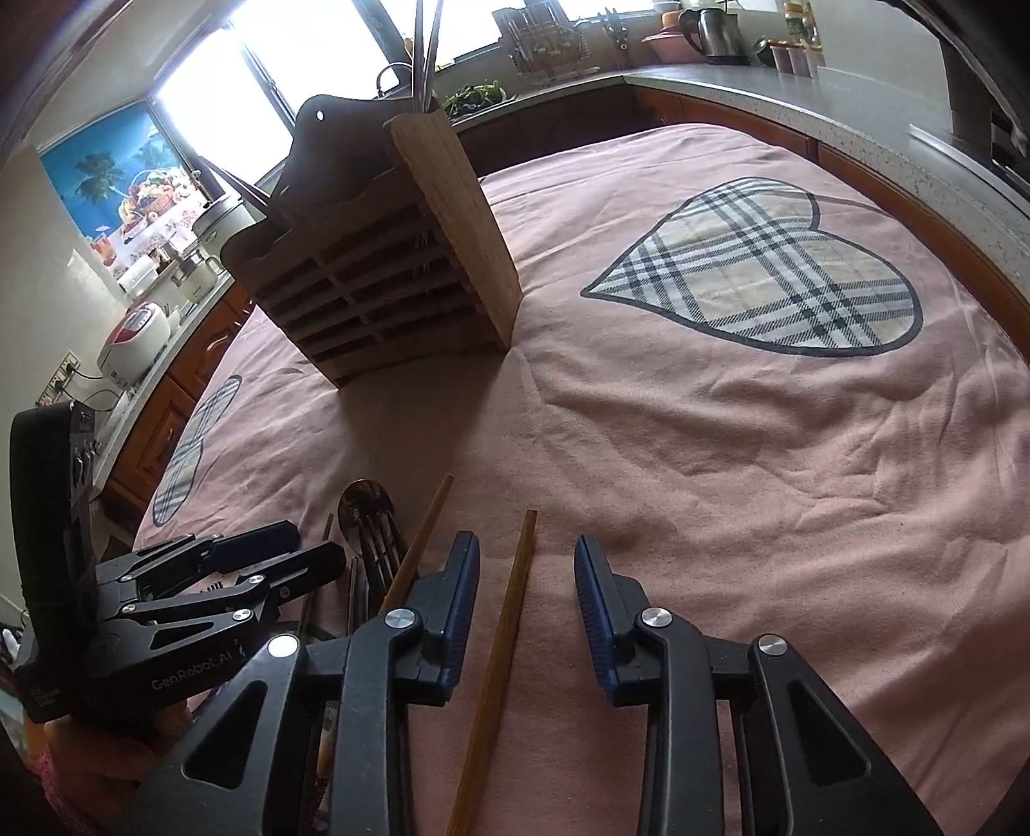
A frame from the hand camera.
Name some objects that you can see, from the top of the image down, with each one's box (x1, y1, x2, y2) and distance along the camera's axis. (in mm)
- wooden utensil holder: [222, 111, 521, 386], 176 mm
- wooden chopstick: [379, 473, 454, 614], 138 mm
- metal spoon: [337, 480, 406, 612], 162 mm
- wooden chopstick: [447, 510, 538, 836], 106 mm

